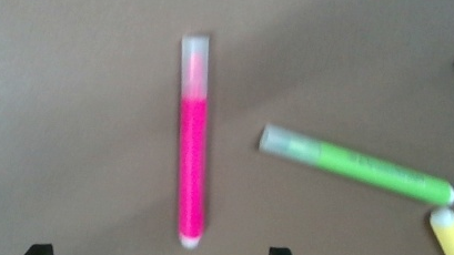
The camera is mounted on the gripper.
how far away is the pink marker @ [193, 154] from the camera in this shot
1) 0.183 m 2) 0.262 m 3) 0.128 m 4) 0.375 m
2
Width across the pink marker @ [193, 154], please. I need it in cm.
1.7 cm.
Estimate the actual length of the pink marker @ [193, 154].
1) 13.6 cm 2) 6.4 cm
1
